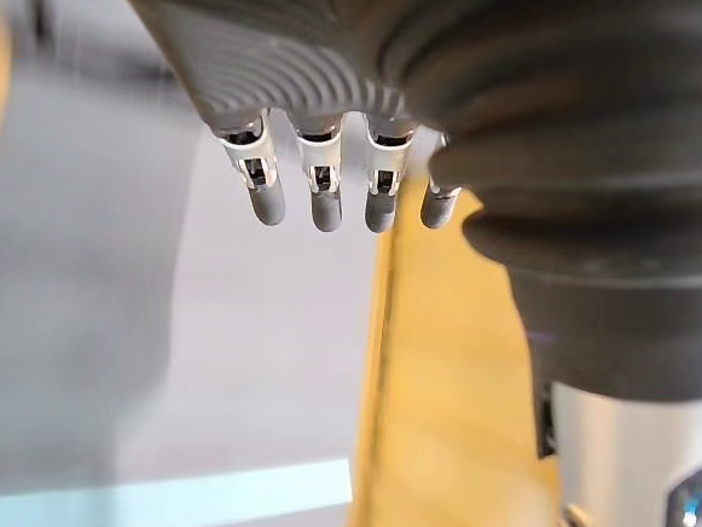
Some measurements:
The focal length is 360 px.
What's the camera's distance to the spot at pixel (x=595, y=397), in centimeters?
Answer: 8.2 cm
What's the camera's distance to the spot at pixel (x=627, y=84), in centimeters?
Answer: 3.9 cm
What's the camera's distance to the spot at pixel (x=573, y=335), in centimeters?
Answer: 6.2 cm
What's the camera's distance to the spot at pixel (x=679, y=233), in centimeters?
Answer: 4.2 cm
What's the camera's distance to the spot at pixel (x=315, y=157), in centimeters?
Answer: 14.7 cm
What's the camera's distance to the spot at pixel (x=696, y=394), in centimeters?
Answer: 6.7 cm
